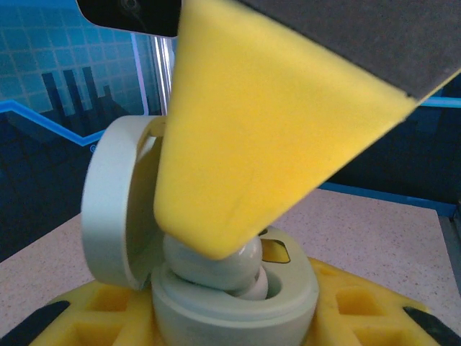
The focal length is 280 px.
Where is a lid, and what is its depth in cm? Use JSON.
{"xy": [122, 237], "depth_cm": 4.7}
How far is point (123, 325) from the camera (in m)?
0.053
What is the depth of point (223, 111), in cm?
3.9
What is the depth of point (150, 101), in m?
0.765
